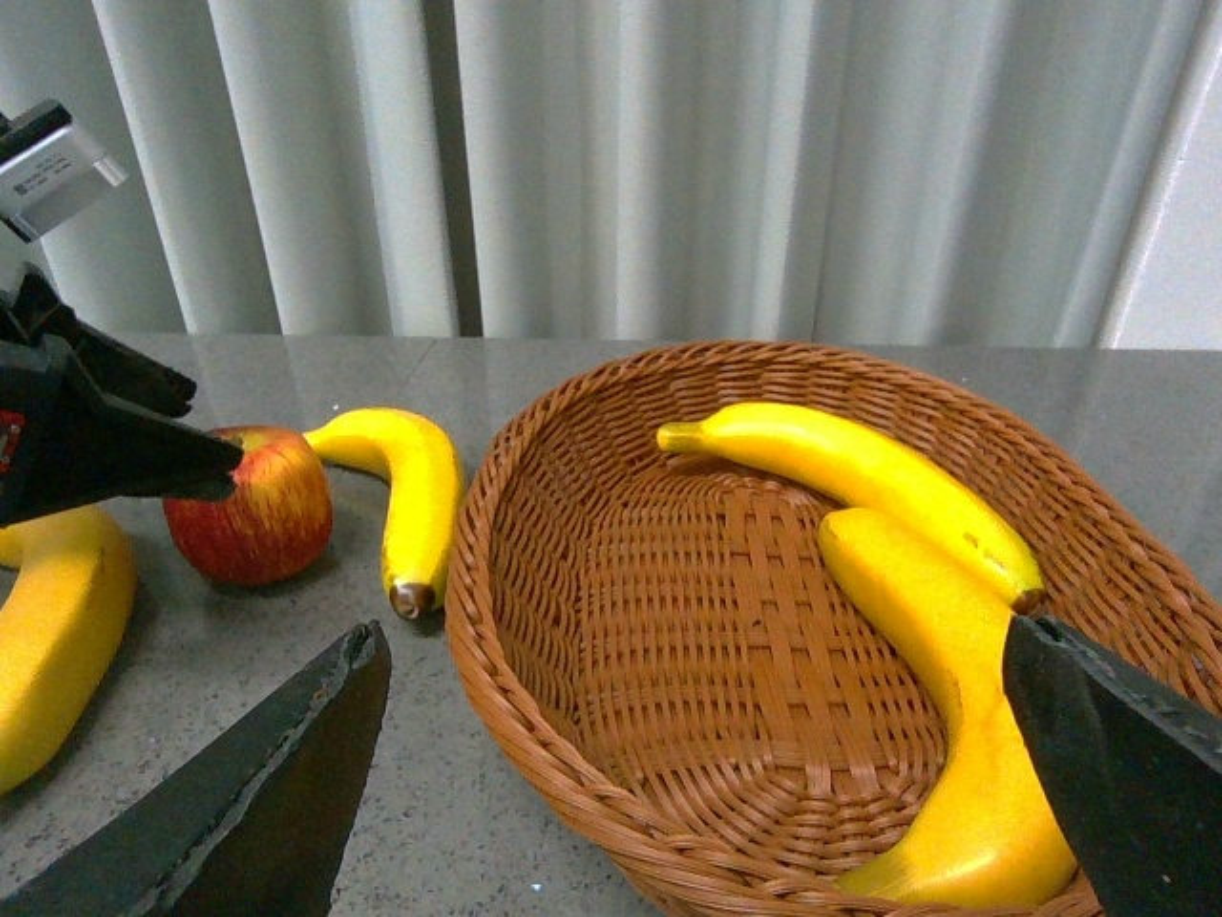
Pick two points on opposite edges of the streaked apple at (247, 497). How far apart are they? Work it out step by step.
Physical size ≈ 7.2 cm
Opposite edges: (247, 426), (247, 585)
Size in pixels = 585 − 426 = 159 px
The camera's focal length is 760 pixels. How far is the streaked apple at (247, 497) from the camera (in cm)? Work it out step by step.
Depth = focal length × physical size / size in pixels = 760 × 7.2 / 159 = 34.4 cm
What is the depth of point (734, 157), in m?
0.609
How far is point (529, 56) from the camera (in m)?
0.561
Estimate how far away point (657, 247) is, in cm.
62.2
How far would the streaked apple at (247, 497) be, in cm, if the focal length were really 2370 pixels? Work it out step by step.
Depth = focal length × physical size / size in pixels = 2370 × 7.2 / 159 = 107.3 cm
